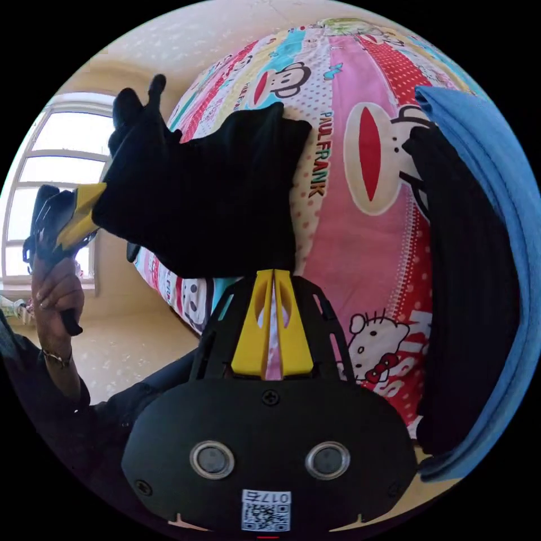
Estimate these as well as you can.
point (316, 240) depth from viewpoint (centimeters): 21.6
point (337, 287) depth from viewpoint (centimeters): 19.9
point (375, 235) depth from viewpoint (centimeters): 17.4
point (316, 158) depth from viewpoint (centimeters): 21.4
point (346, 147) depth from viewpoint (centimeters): 18.5
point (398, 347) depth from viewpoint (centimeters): 15.1
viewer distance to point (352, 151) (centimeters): 18.0
